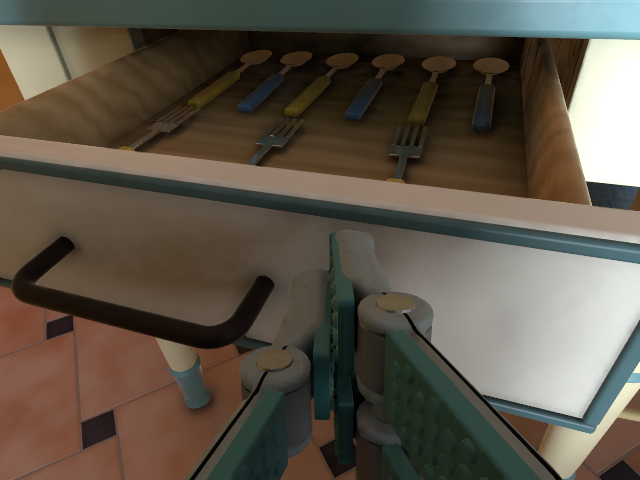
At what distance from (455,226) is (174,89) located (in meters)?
0.410

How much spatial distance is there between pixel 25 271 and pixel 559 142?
267mm

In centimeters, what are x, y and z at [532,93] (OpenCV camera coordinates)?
(17.2, -11.8, 35.3)

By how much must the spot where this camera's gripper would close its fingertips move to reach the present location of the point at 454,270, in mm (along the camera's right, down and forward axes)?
(43, -12, 25)

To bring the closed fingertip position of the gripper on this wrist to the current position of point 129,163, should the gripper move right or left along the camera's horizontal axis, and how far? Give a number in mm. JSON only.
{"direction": "left", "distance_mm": 82}

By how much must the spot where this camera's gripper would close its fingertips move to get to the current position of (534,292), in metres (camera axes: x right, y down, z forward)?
(0.069, -0.005, 0.019)

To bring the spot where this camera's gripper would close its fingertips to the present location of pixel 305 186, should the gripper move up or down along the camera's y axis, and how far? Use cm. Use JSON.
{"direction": "up", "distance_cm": 4.2}

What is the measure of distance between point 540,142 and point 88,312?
0.270 metres

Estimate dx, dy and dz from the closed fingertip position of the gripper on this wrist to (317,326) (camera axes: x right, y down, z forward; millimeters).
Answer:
(-4, -2, -23)

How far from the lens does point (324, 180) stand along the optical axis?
0.161 meters

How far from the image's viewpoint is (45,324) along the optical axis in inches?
45.65

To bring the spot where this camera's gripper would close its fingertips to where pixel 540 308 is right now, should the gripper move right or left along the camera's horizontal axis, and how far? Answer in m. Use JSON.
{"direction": "right", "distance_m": 0.072}

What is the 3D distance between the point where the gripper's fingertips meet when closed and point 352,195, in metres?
0.046

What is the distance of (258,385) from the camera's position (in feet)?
0.278

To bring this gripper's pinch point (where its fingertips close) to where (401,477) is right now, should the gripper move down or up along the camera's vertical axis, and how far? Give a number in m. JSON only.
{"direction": "down", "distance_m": 0.020}

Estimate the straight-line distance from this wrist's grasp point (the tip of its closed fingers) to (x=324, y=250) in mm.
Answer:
43

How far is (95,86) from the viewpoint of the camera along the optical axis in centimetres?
36.6

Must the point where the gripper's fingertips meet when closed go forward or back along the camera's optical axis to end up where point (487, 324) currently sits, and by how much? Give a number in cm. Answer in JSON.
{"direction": "forward", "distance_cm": 3.5}

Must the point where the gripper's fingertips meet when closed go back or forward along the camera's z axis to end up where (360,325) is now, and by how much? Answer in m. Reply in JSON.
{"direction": "back", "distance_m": 0.042}

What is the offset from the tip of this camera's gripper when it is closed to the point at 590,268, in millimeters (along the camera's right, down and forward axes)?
(80, -14, 7)
